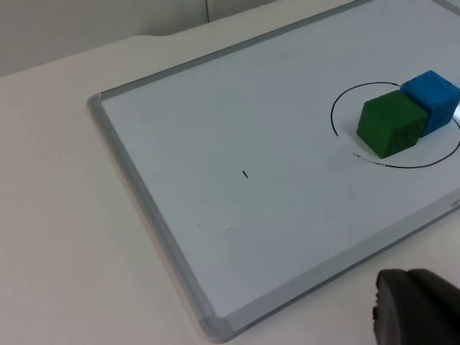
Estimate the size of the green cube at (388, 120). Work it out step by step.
Real span ≈ 7.4 cm
Edge pixels: (369, 101), (413, 145)
Apparent span = √((413 − 369)² + (145 − 101)²) = 62 px
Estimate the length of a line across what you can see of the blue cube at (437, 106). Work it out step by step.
Real span ≈ 6.6 cm
Edge pixels: (422, 74), (446, 124)
Apparent span = √((446 − 422)² + (124 − 74)²) = 55 px
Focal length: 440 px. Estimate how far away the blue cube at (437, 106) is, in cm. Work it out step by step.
Depth = focal length × real span / apparent span = 440 × 6.6 / 55 = 52.8 cm
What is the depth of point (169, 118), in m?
0.579
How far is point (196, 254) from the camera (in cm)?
44.3
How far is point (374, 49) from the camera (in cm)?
65.3
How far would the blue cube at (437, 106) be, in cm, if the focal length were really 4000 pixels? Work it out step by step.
Depth = focal length × real span / apparent span = 4000 × 6.6 / 55 = 480.0 cm
